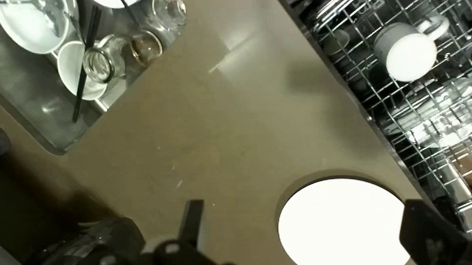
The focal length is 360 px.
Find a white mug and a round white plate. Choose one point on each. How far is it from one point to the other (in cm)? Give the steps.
White mug: pixel (405, 48), depth ≈ 60.9 cm
Round white plate: pixel (341, 214), depth ≈ 55.6 cm
Gap across the image ≈ 29.9 cm
Depth gap = 60.9 − 55.6 = 5.3 cm
Distance = √(gap across the image² + depth gap²) = √(29.9² + 5.3²) = 30.4 cm
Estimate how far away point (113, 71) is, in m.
0.594
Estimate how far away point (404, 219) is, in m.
0.159
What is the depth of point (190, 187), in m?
0.617
